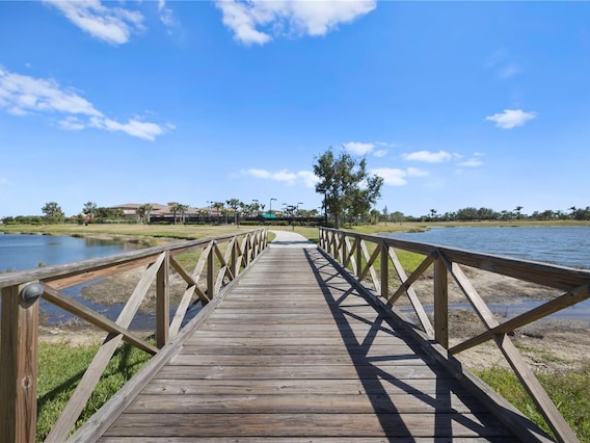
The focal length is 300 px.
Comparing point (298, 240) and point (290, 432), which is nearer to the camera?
point (290, 432)

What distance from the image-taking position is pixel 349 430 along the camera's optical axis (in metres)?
1.92

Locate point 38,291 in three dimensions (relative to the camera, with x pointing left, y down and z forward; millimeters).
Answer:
(1316, 365, 1504)

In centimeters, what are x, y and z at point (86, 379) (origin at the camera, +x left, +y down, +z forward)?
(128, 97, 181)

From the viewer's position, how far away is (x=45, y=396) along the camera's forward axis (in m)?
3.18

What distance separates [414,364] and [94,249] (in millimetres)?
32309

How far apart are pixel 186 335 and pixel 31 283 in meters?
2.02

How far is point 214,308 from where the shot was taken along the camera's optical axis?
14.7 ft

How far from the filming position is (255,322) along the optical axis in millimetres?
3957

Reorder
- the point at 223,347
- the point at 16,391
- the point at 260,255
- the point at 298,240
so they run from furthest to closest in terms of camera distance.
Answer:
the point at 298,240, the point at 260,255, the point at 223,347, the point at 16,391

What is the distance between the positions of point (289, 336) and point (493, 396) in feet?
6.57

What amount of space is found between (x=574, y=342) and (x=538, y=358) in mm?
2215

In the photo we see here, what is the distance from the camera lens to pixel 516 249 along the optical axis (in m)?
27.2

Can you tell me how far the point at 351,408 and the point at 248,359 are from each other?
1.14 meters

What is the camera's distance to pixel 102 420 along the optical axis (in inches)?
73.5

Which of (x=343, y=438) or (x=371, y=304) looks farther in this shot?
(x=371, y=304)

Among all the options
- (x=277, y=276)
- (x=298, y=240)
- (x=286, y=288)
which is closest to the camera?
(x=286, y=288)

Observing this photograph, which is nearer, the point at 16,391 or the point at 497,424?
the point at 16,391

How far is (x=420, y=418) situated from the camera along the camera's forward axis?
205 cm

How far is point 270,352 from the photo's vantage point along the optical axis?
3056 mm

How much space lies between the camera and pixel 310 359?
114 inches

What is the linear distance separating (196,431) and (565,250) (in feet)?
113

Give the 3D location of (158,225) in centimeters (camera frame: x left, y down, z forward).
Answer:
(3534, 117, 7623)
